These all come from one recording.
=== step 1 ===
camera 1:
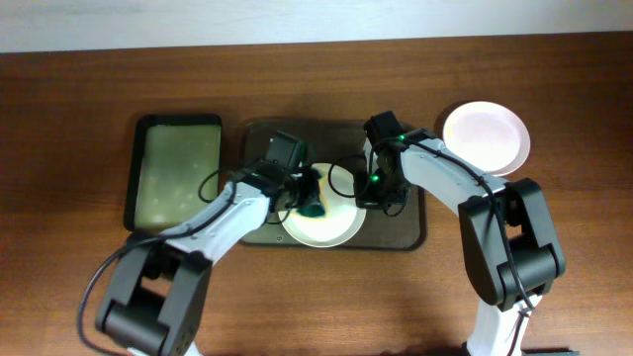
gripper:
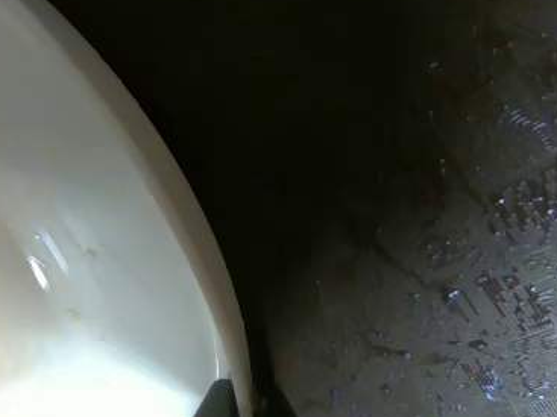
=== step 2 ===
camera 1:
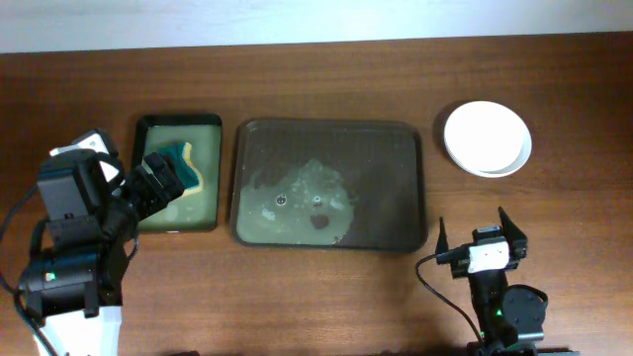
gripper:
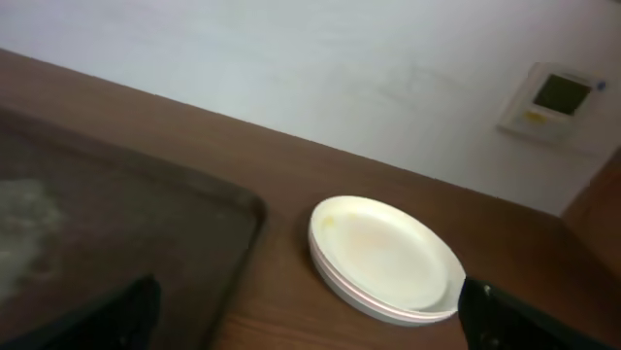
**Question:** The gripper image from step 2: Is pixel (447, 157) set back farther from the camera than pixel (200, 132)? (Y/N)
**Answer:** Y.

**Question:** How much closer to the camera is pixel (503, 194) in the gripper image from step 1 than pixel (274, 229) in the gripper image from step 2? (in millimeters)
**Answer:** 300 mm.

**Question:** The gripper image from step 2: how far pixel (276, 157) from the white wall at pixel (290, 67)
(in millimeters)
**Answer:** Roughly 169 mm.

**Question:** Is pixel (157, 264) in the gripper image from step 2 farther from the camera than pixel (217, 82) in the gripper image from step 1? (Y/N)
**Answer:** Y.

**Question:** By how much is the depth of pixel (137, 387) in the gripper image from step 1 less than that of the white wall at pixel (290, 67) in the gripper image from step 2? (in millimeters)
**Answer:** 457 mm.

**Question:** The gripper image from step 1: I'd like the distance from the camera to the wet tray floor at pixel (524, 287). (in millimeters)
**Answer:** Roughly 78 mm.

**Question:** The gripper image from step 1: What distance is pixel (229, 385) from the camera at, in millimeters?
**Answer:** Roughly 87 mm.

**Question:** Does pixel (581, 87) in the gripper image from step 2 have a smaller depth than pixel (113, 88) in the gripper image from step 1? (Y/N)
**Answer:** N.

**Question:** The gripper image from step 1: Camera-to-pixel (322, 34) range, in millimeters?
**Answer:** Roughly 70 mm.

